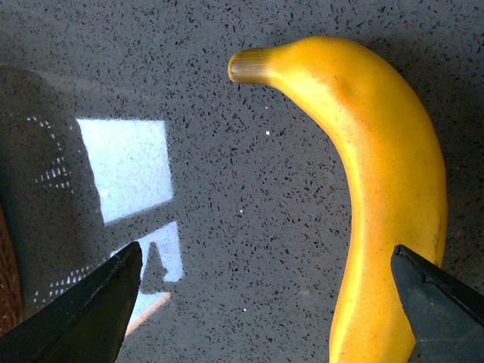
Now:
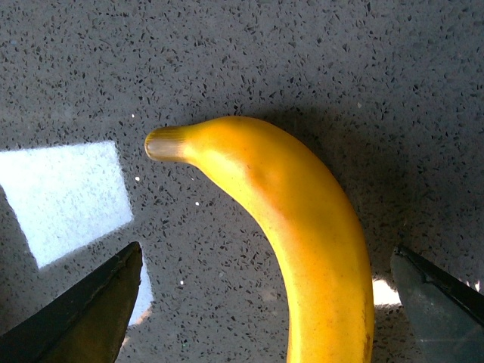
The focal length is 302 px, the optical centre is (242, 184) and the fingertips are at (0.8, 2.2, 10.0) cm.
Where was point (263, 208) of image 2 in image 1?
[345, 120]
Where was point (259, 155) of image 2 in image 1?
[348, 66]
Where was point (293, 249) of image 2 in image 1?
[369, 163]
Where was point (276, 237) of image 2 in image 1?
[353, 152]
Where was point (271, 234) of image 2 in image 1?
[348, 149]
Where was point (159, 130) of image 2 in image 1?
[245, 50]
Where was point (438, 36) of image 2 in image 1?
out of view
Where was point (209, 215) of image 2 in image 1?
[278, 144]
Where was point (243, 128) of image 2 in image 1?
[334, 42]
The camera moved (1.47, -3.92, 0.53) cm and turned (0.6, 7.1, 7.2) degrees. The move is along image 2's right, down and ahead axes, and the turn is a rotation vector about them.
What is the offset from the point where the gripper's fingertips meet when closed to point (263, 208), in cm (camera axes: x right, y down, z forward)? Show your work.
Match in image 1: (345, 120)
Lens distortion: small
Without the rotation = (345, 120) rotated by (-0.6, -7.1, -7.2) degrees = (296, 116)
Disparity in y = 116 − 208 = -92 px
Pixels from centre = 116 − 184 = -68 px
Depth = (focal length × move down − pixels from centre × move ahead) / disparity = (302 × (-3.92) − (-68) × 0.53) / (-92) = (-1183.84 − (-36.04)) / (-92) = -1147.8 / (-92) = 12.5 cm
Right of the camera = (x − centre x) × depth / focal length = (263 − 242) × 12.5 / 302 = 0.9 cm
Down from the camera = (y − centre y) × depth / focal length = (208 − 184) × 12.5 / 302 = 1.0 cm
Offset = (right, down, depth) − fingertips = (0.9, 1.0, 12.5) − (0.8, 2.2, 10.0) = (0.1, -1.2, 2.5) cm
Is that point where the fingertips would close? no
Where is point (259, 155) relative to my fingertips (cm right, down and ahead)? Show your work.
Match in image 1: (348, 66)
Lens distortion: small
Without the rotation = (348, 66) rotated by (-0.6, -7.1, -7.2) degrees = (293, 64)
Disparity in y = 64 − 155 = -91 px
Pixels from centre = 64 − 184 = -120 px
Depth = (focal length × move down − pixels from centre × move ahead) / disparity = (302 × (-3.92) − (-120) × 0.53) / (-91) = (-1183.84 − (-63.6)) / (-91) = -1120.24 / (-91) = 12.3 cm
Right of the camera = (x − centre x) × depth / focal length = (259 − 242) × 12.3 / 302 = 0.7 cm
Down from the camera = (y − centre y) × depth / focal length = (155 − 184) × 12.3 / 302 = -1.2 cm
Offset = (right, down, depth) − fingertips = (0.7, -1.2, 12.3) − (0.8, 2.2, 10.0) = (-0.1, -3.4, 2.3) cm
Is that point where the fingertips would close? no
